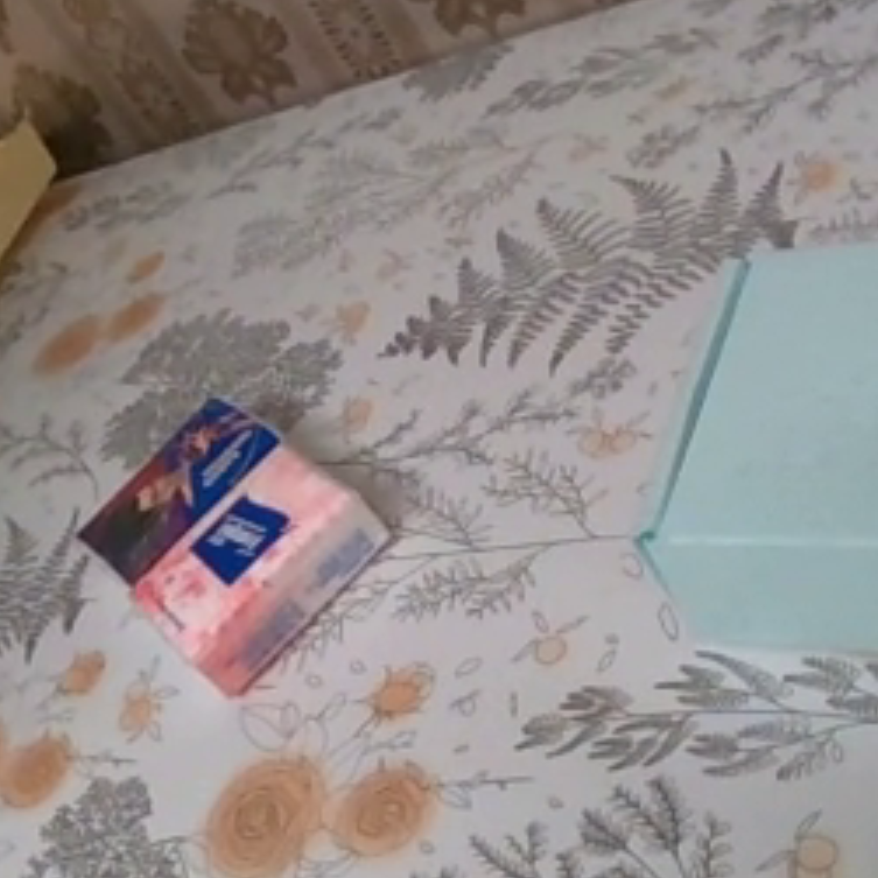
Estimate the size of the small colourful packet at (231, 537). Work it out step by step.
Real size ≈ 7.2 cm
Endpoints: (151, 620), (305, 462)
Apparent size = √((305 − 151)² + (620 − 462)²) = 221 px
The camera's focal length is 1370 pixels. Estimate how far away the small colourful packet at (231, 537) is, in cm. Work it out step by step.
Depth = focal length × real size / apparent size = 1370 × 7.2 / 221 = 44.6 cm
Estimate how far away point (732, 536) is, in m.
0.33
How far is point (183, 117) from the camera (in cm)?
79.1
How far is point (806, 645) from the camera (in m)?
0.34
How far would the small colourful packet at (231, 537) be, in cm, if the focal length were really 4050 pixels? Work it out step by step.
Depth = focal length × real size / apparent size = 4050 × 7.2 / 221 = 131.9 cm
